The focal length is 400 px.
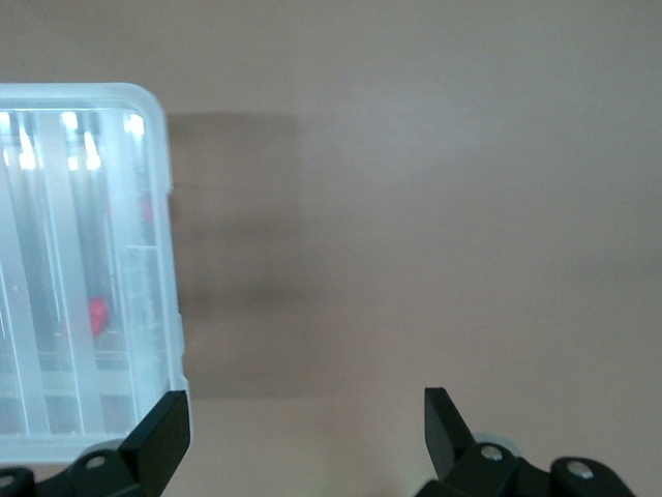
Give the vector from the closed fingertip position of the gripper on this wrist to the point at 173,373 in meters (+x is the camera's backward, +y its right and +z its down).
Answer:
(-0.262, -0.161, 0.072)

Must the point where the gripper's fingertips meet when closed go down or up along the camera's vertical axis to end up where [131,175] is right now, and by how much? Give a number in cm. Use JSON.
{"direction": "up", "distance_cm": 13.2}

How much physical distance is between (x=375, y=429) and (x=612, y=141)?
1.784 feet

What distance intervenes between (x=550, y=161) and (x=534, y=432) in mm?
423

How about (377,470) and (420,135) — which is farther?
(377,470)

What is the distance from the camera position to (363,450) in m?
0.643

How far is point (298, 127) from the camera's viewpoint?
542 millimetres

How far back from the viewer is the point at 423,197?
56.0 cm

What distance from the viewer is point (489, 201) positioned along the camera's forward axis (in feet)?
1.839

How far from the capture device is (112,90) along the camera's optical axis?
1.158 ft

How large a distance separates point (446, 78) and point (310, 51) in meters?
0.182

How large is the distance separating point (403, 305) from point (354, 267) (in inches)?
3.71

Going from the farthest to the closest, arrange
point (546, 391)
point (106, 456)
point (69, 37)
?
point (546, 391), point (69, 37), point (106, 456)

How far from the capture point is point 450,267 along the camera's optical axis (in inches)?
22.85

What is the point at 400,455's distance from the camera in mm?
644

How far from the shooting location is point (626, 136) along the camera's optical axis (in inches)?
21.30

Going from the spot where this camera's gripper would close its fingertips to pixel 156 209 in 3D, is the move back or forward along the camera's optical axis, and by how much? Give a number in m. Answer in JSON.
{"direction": "forward", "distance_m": 0.214}

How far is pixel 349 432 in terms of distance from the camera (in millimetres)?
636

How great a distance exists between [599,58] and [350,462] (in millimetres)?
690

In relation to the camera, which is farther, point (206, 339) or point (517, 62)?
point (206, 339)

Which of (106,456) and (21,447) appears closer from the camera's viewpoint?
(106,456)

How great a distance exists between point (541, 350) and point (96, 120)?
64.9 cm

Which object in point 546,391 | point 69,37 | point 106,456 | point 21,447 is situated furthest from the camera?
point 546,391

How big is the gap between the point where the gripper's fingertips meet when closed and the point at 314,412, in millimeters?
506

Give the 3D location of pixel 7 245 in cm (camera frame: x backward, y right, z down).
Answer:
(-40.5, -33.3, -0.4)

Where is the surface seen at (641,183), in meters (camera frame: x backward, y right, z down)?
(-0.554, 0.431, -0.093)

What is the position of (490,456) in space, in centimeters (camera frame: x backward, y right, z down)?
(-10.2, 4.0, 5.3)
